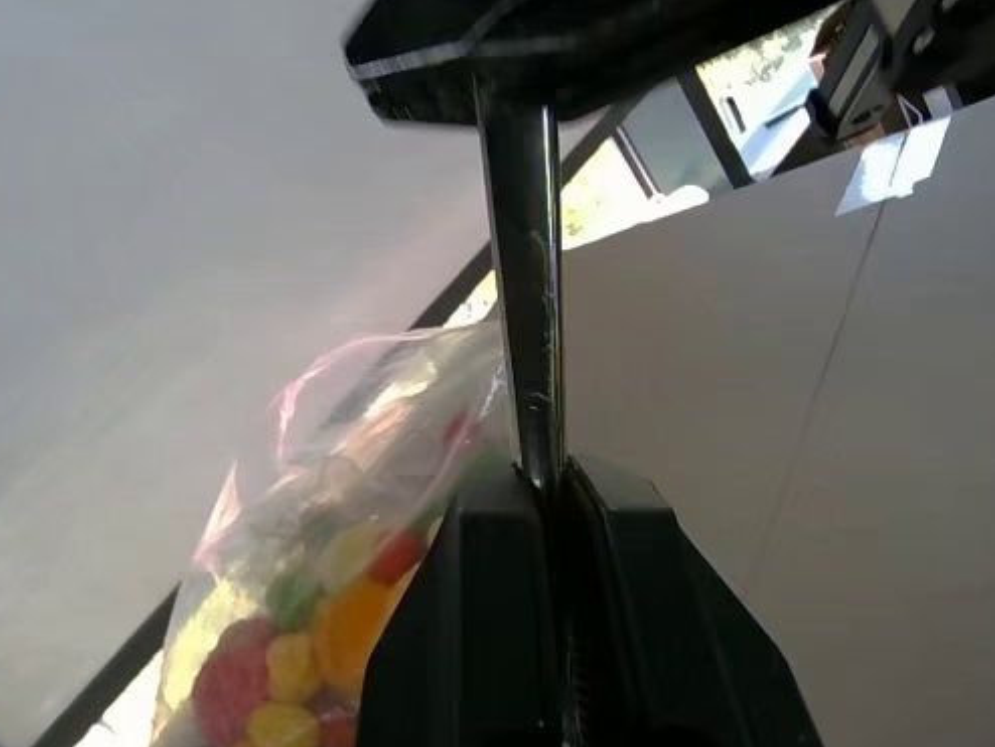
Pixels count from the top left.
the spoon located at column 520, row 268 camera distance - 8 centimeters.
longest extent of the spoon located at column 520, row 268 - 4 centimeters.
